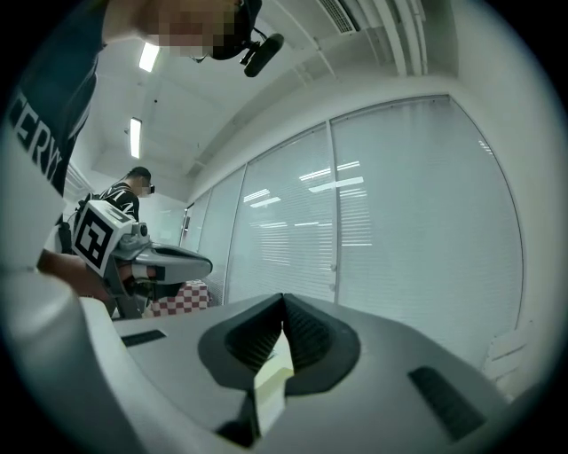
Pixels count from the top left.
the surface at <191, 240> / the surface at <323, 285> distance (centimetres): 257
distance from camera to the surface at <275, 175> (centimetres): 121
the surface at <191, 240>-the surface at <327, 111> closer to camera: surface at <327, 111>
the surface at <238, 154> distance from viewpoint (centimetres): 187
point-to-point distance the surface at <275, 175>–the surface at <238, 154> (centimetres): 110
